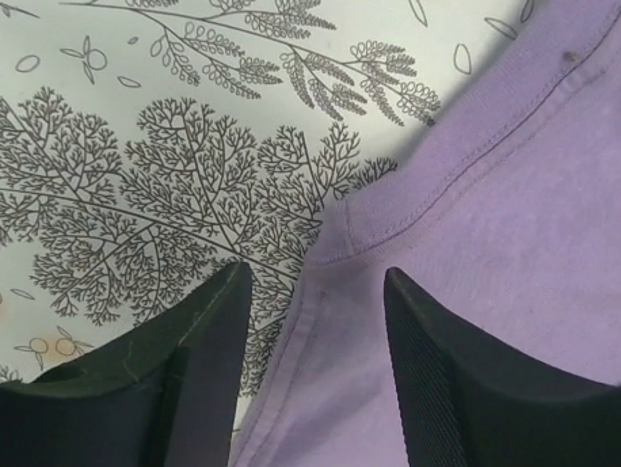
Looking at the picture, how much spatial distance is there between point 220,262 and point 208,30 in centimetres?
7.1

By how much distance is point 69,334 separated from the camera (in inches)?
7.16

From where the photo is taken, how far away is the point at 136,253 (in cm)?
17.2

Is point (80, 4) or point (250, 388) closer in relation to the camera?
point (80, 4)

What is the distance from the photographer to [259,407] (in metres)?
0.192

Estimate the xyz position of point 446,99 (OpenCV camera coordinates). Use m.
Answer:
(0.041, -0.040, 0.158)

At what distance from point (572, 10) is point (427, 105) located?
4.9 cm

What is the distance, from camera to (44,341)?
0.183 m

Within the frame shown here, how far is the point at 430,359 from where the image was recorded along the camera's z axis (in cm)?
8.9

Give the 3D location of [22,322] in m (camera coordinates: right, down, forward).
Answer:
(-0.097, 0.030, 0.180)

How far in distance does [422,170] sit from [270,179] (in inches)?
1.84

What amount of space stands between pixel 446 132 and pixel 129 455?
0.418ft

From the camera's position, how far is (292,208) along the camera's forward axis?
16.8cm

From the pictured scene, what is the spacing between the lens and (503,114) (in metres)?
0.156

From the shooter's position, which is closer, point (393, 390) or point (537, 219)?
point (537, 219)

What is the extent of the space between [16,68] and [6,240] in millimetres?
55

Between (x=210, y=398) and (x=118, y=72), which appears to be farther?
(x=118, y=72)

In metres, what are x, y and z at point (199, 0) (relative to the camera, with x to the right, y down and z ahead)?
(-0.031, -0.065, 0.147)

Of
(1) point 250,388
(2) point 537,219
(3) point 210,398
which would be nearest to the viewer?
(3) point 210,398

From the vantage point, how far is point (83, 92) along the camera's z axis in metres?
0.155

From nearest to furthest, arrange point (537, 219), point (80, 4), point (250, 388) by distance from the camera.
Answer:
1. point (80, 4)
2. point (537, 219)
3. point (250, 388)

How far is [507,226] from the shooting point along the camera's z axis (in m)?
0.171

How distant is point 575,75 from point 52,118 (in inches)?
6.12
